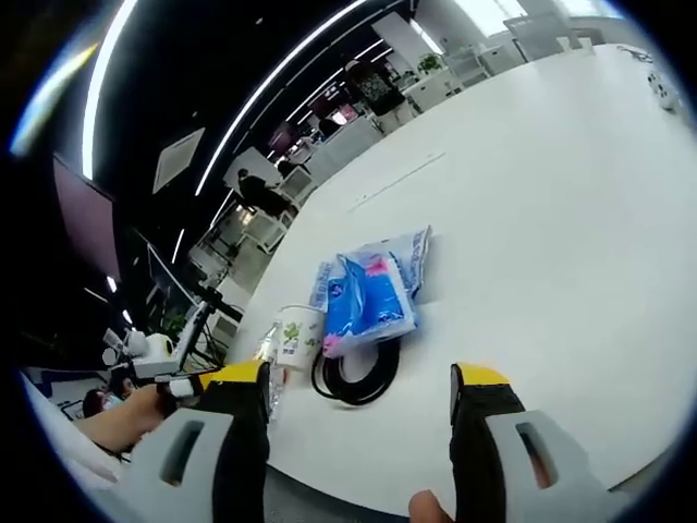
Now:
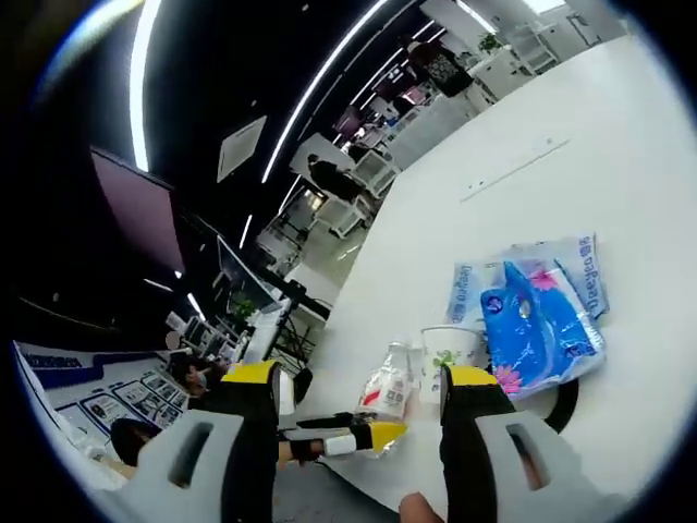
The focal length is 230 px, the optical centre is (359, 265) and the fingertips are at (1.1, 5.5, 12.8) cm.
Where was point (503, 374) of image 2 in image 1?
[330, 338]
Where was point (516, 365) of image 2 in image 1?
[340, 332]
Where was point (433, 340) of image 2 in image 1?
[286, 316]
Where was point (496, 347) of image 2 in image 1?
[330, 321]
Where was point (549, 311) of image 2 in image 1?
[375, 291]
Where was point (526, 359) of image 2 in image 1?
[347, 327]
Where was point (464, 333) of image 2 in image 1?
[308, 311]
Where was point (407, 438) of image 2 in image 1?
[283, 404]
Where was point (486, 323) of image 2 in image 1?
[328, 304]
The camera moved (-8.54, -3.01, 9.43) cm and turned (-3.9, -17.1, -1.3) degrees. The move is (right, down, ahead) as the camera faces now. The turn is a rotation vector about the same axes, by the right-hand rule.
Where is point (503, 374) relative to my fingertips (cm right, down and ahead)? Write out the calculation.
In image 1: (330, 338)
Lens distortion: too large to triangulate
Depth ≈ 15.6 cm
Right of the camera ≈ 12.7 cm
Down from the camera ≈ 9.6 cm
Offset = (right, down, depth) − fingertips = (12.7, 9.6, 15.6) − (1.1, 5.5, 12.8) = (11.6, 4.1, 2.8) cm
Between the fingers? no
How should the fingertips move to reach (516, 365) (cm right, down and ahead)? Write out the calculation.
In image 1: (340, 332)
Lens distortion: too large to triangulate
Depth ≈ 15.0 cm
Right of the camera ≈ 13.6 cm
Down from the camera ≈ 8.7 cm
Offset = (right, down, depth) − fingertips = (13.6, 8.7, 15.0) − (1.1, 5.5, 12.8) = (12.5, 3.2, 2.2) cm
Between the fingers? no
